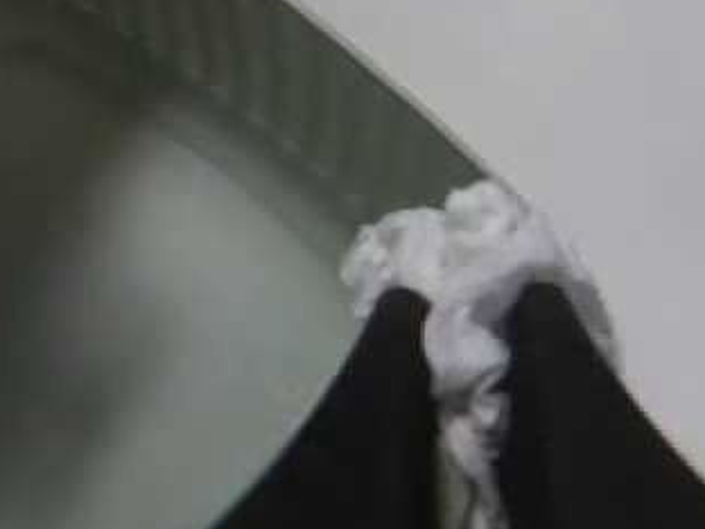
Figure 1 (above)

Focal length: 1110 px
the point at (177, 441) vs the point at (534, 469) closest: point at (534, 469)
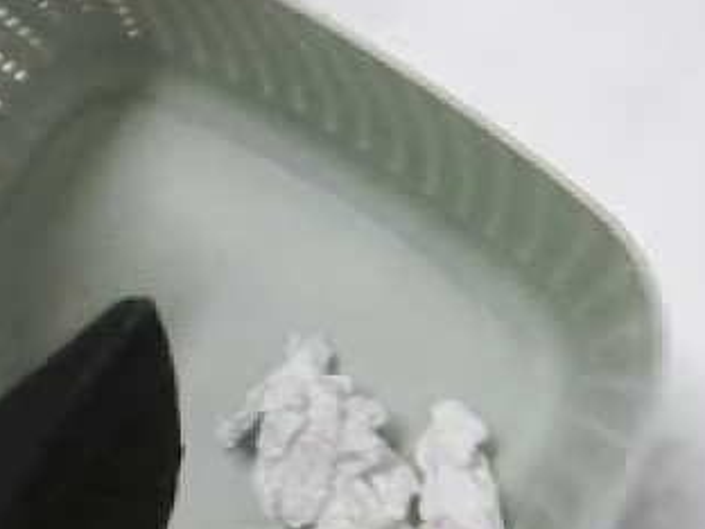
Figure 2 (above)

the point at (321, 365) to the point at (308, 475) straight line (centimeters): 3.1
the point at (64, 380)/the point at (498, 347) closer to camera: point at (64, 380)
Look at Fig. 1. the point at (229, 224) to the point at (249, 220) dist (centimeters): 0.6
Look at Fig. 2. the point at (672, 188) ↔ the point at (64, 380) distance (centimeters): 25.5
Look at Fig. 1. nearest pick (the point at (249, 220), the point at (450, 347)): point at (450, 347)
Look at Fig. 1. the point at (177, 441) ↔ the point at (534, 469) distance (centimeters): 21.4
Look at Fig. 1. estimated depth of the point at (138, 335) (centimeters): 30.8
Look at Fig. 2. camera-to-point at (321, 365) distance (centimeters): 32.7
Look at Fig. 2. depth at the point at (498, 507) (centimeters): 31.0
